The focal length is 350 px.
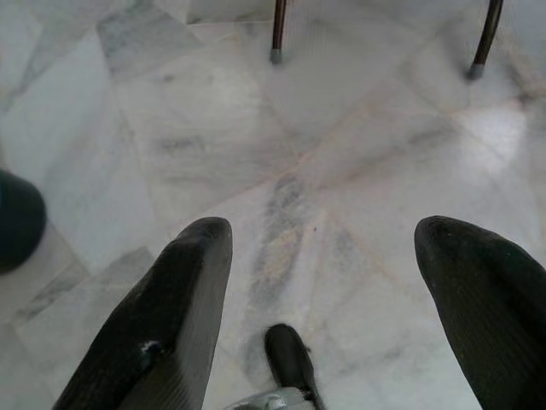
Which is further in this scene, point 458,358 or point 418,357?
point 418,357

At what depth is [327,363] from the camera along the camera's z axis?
2.061 feet

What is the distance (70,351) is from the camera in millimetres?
724

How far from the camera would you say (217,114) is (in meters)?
0.801

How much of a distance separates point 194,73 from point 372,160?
1.542 ft

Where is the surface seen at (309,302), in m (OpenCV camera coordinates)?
(0.069, 0.188, 0.655)

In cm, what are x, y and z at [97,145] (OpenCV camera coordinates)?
(-41.8, -13.8, 82.5)

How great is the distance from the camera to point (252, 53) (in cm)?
83.1

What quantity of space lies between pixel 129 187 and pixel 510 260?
80.8 cm

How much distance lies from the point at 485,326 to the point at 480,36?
0.898 metres

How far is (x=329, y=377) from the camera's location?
622 millimetres

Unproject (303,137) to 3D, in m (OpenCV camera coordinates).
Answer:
(0.066, -0.140, 0.745)

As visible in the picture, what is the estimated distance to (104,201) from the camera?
787 millimetres

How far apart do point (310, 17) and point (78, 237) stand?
29.63 inches

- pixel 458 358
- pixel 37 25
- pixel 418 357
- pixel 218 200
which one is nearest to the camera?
pixel 458 358

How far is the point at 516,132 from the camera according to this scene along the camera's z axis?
0.689m

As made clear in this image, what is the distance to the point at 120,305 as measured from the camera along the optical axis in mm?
61

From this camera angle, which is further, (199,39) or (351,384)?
(199,39)

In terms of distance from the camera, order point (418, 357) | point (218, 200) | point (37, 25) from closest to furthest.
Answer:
point (418, 357), point (218, 200), point (37, 25)

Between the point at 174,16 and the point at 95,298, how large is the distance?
2.291 ft

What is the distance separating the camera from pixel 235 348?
65.6 cm

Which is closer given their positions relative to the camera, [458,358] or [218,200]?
[458,358]

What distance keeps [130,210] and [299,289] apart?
1.342 ft
